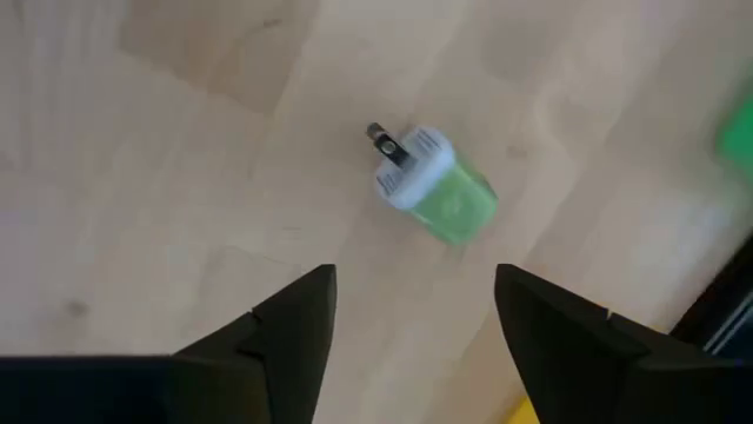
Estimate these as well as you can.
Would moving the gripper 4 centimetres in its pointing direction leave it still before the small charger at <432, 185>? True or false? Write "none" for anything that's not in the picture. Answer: false
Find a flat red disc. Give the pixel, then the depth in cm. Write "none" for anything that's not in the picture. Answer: none
